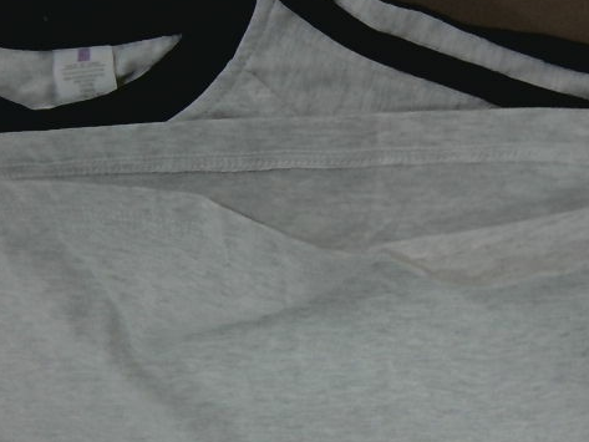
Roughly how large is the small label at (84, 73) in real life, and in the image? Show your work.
Real size ≈ 2.6 cm
Endpoints: (53, 77), (114, 70)
Apparent size = √((114 - 53)² + (77 - 70)²) = 61 px
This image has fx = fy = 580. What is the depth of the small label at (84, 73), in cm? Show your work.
Distance = focal length · real size / apparent size = 580 · 2.6 / 61 = 24.7 cm
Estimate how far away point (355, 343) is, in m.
0.26
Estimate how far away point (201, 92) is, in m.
0.23
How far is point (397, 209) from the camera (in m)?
0.24
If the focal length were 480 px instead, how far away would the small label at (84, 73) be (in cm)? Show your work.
Distance = focal length · real size / apparent size = 480 · 2.6 / 61 = 20.5 cm
